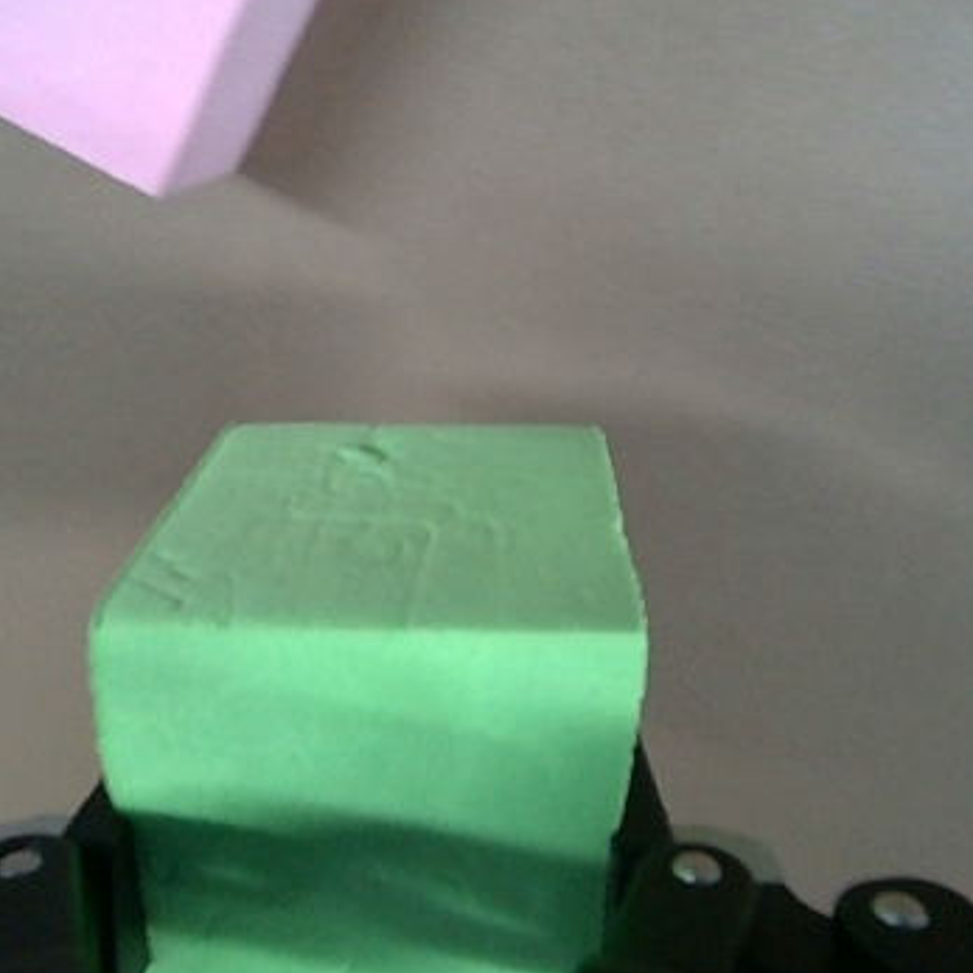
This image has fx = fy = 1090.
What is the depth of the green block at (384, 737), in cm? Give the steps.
True size ~ 5.9 cm
Edges: (99, 737), (635, 737)
Size in the image = 635 - 99 = 536 px
Depth = focal length * true size / size in the image = 1090 * 5.9 / 536 = 12.0 cm
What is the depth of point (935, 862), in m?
0.292
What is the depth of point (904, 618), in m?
0.272
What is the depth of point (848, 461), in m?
0.260
